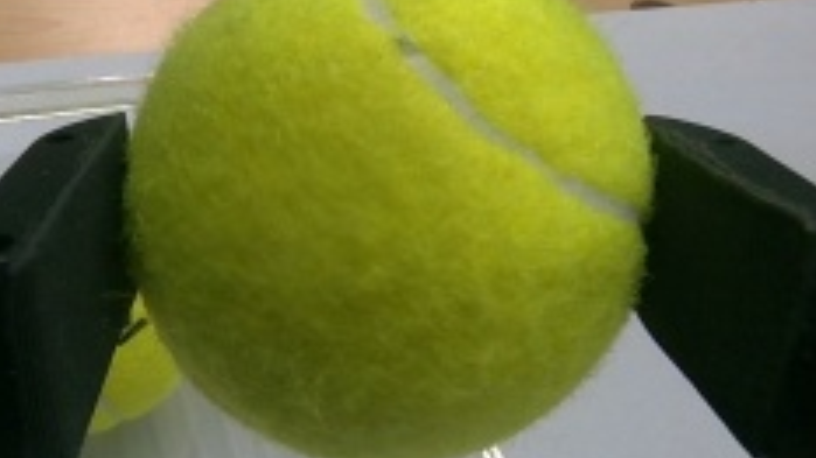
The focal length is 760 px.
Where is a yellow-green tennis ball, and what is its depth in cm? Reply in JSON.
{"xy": [390, 173], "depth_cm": 8.1}
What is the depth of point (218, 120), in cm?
8.6
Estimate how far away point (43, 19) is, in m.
0.42
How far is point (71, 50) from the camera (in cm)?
40.2
